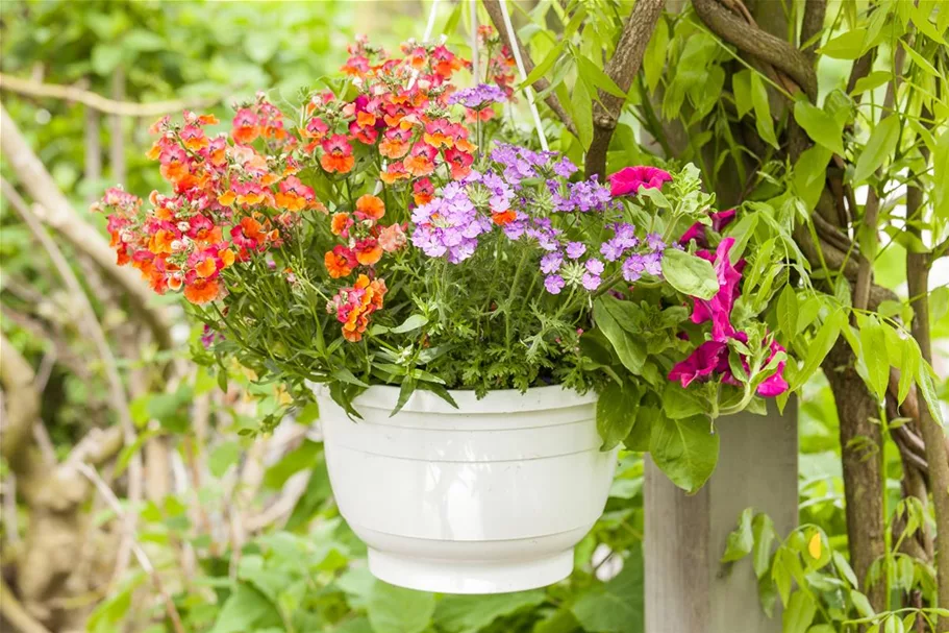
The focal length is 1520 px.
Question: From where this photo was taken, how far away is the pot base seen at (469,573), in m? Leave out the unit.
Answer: 1.379

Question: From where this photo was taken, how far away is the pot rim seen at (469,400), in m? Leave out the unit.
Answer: 1.313

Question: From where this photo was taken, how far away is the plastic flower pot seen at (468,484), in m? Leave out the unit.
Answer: 1.333

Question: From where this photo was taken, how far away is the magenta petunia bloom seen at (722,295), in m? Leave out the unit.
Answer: 1.277

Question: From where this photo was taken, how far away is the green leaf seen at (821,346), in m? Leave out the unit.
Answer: 1.265

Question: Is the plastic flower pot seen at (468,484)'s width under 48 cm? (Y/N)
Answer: Y

